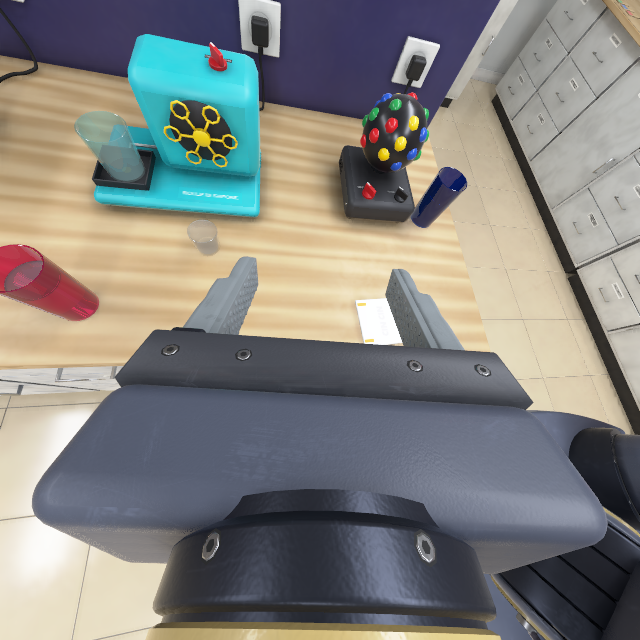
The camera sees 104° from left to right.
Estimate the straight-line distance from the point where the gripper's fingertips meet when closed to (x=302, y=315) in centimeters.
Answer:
32.9

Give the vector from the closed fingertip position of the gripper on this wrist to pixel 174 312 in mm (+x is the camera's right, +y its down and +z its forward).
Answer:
(-262, 15, 281)

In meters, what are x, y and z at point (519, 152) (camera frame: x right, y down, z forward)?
(1.888, -1.585, 2.348)

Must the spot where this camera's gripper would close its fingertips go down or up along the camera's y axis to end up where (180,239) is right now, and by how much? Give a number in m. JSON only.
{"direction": "up", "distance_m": 0.131}

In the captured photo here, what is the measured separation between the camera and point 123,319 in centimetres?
42.2

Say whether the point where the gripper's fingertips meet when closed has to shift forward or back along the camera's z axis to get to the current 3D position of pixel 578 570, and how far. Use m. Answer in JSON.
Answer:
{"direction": "forward", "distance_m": 0.040}

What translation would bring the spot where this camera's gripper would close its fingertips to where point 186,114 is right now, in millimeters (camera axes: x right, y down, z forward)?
(-215, -299, 234)

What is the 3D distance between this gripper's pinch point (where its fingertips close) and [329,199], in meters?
0.511

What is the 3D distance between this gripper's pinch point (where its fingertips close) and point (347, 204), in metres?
0.455

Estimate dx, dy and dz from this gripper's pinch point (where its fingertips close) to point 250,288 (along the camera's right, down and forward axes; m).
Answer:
(-0.043, 0.010, -0.018)

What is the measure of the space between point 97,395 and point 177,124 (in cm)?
122.9

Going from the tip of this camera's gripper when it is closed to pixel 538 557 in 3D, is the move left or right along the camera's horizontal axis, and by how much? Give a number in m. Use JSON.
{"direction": "right", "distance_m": 0.046}

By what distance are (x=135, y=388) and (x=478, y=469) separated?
0.079 m

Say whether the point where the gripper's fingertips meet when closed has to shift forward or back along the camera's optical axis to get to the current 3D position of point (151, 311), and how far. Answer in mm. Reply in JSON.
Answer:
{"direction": "forward", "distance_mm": 274}

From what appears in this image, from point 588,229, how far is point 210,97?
2548 millimetres

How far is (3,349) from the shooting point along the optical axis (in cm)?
37.6

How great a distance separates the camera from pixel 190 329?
0.092 m

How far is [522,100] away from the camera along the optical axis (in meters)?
2.258

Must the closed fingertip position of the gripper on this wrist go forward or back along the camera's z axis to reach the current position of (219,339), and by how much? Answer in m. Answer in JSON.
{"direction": "back", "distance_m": 0.086}

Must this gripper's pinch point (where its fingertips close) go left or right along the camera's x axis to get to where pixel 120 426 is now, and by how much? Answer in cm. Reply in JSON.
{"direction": "left", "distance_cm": 4.4}
